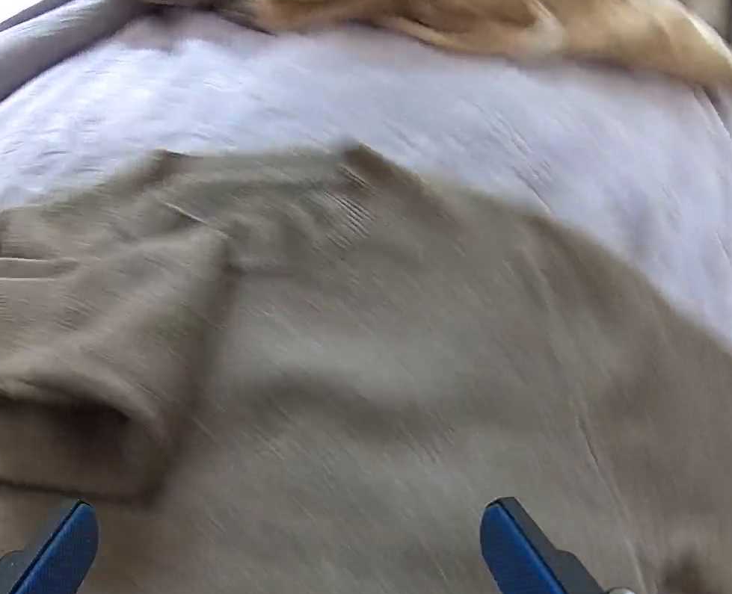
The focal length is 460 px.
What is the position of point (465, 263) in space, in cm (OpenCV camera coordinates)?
(5.0, -1.8, 22.9)

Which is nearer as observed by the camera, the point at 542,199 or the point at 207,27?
the point at 542,199

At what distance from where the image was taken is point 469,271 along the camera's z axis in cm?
22.7

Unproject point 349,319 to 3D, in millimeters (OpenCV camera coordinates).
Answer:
(-8, 10, 211)

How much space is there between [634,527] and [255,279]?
0.701 ft

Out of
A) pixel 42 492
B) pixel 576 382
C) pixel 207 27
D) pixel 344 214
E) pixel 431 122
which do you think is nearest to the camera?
pixel 42 492

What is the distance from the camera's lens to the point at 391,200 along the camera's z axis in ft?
0.81

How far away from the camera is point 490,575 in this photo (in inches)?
5.81

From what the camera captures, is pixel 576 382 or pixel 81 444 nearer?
pixel 81 444

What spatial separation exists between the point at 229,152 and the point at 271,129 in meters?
0.03

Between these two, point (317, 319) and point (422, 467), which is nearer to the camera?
point (422, 467)

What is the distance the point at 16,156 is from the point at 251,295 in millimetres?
273

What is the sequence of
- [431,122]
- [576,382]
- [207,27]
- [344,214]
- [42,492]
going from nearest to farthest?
1. [42,492]
2. [576,382]
3. [344,214]
4. [431,122]
5. [207,27]

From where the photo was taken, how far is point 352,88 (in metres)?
0.31

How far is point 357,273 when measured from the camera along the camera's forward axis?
225 millimetres

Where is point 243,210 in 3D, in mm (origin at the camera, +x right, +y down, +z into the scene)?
(-66, -49, 244)

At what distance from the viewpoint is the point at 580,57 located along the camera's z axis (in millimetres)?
414

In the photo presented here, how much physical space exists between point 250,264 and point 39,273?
0.13 meters

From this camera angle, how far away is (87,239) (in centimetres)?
23.5

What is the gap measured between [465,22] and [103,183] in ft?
1.25

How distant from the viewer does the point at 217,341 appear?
0.20 m

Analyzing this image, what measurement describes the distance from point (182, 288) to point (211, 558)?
128 mm

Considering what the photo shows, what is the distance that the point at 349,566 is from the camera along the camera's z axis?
5.75 inches
